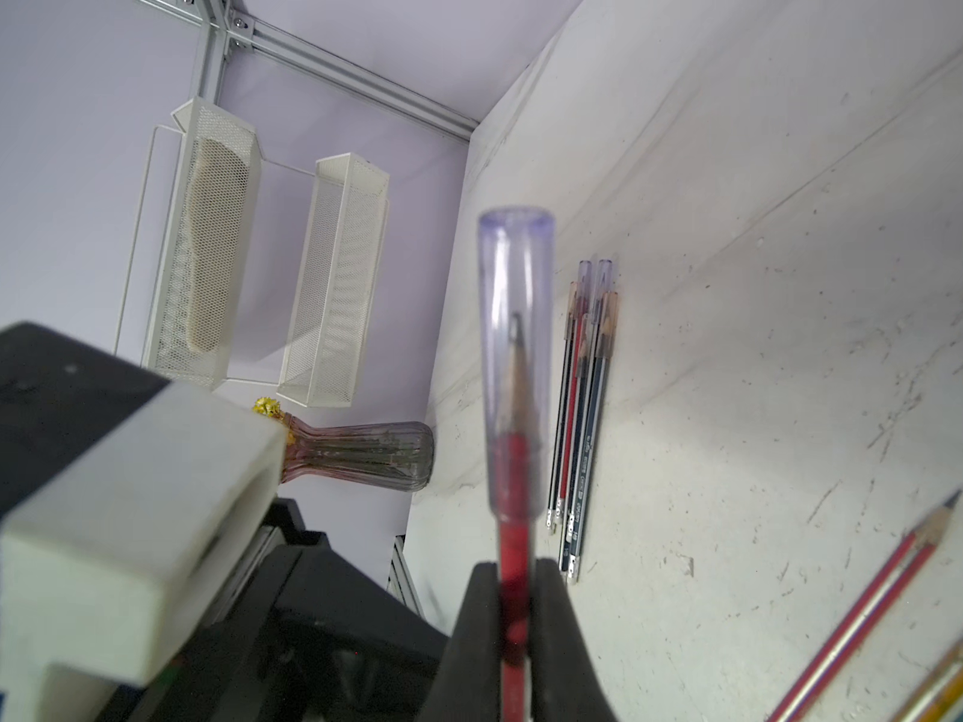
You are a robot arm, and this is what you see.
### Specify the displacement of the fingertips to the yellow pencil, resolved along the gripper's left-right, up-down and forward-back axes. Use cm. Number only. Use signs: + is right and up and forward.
+13.8, -5.1, +1.0

